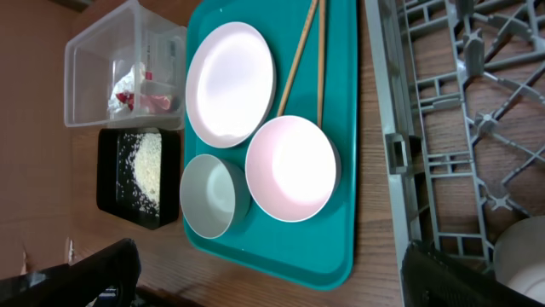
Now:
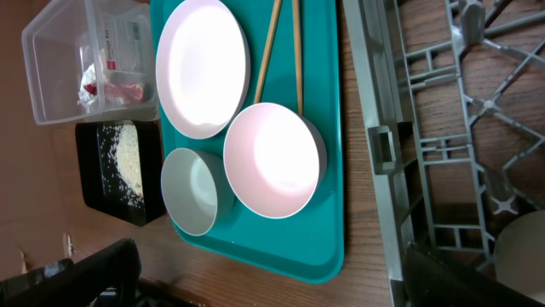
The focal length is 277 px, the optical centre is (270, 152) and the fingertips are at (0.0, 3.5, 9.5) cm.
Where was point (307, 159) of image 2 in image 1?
[324, 168]
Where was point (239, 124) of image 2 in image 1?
[263, 133]
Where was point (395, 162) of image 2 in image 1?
[407, 167]
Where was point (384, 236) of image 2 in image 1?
[396, 237]
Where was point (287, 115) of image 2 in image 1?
[308, 127]
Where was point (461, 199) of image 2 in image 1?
[463, 211]
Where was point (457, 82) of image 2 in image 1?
[461, 106]
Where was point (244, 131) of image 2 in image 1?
[267, 140]
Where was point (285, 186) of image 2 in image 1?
[301, 194]
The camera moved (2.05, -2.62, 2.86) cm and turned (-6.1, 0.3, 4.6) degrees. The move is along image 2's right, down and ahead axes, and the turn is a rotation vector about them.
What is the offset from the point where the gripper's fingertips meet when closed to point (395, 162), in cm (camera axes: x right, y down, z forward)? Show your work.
In image 1: (407, 167)
Lens distortion: small
Without the rotation = (407, 167) rotated by (6.1, -0.3, -4.6) degrees = (405, 127)
Shift in y = 127 - 162 = -35 px
Pixels from centre = 127 - 152 = -25 px
Depth = (focal length * move down - pixels from centre * move ahead) / shift = (277 * (-2.62) - (-25) * 2.86) / (-35) = (-725.74 - (-71.5)) / (-35) = -654.24 / (-35) = 18.7 cm
Right of the camera = (x - centre x) * depth / focal length = (395 - 270) * 18.7 / 277 = 8.4 cm
Down from the camera = (y - centre y) * depth / focal length = (162 - 152) * 18.7 / 277 = 0.7 cm
Offset = (right, down, depth) - fingertips = (8.4, 0.7, 18.7) - (0.0, 3.5, 9.5) = (8.4, -2.8, 9.2) cm
Is that point where the fingertips would close? no
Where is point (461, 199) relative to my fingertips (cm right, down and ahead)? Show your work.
In image 1: (463, 211)
Lens distortion: small
Without the rotation = (463, 211) rotated by (6.1, -0.3, -4.6) degrees = (461, 165)
Shift in y = 165 - 199 = -34 px
Pixels from centre = 165 - 152 = 13 px
Depth = (focal length * move down - pixels from centre * move ahead) / shift = (277 * (-2.62) - 13 * 2.86) / (-34) = (-725.74 - 37.18) / (-34) = -762.92 / (-34) = 22.4 cm
Right of the camera: about 15.6 cm
Down from the camera: about 3.8 cm
Offset = (right, down, depth) - fingertips = (15.6, 3.8, 22.4) - (0.0, 3.5, 9.5) = (15.6, 0.3, 12.9) cm
Is that point where the fingertips would close? no
